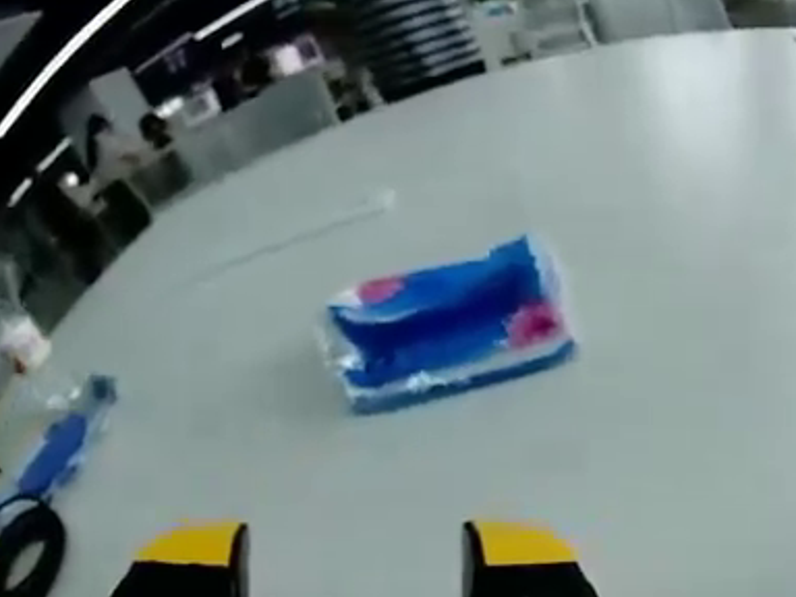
From the camera's view, to reach the bagged blue packet located at <425, 334>, which way must the bottle located at <23, 345> travel horizontally? right
Is the bagged blue packet located at <425, 334> too wide for a 0.3m grip? (Y/N) N
The bottle located at <23, 345> is fixed. To meet it, should the bagged blue packet located at <425, 334> go farther from the camera or closer to the camera? Reply with one of those two words. farther
